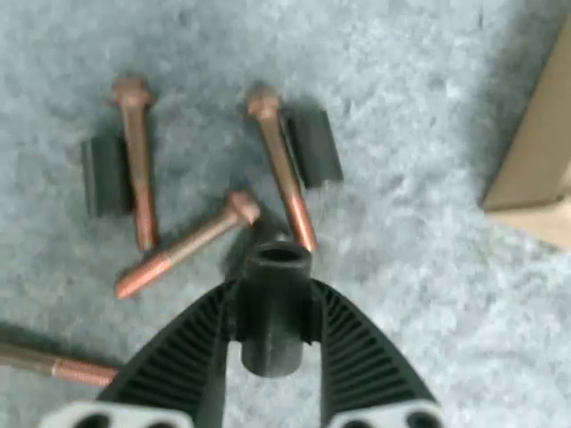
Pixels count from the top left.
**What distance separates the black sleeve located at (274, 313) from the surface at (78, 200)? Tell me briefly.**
Approximately 12.2 centimeters.

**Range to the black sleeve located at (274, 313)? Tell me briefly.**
It's roughly 11.7 centimeters from the lens.

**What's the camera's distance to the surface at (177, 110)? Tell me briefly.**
It's roughly 19.0 centimeters from the lens.

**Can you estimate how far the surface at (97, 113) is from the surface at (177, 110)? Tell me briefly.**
Estimated: 3.7 centimeters.

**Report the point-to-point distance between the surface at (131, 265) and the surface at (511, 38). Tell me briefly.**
Around 21.1 centimeters.

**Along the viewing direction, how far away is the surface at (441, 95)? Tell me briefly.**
Its depth is about 19.3 centimeters.

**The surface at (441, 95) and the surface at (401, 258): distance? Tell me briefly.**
It comes to 8.0 centimeters.

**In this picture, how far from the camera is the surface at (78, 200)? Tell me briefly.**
I'd estimate 18.7 centimeters.

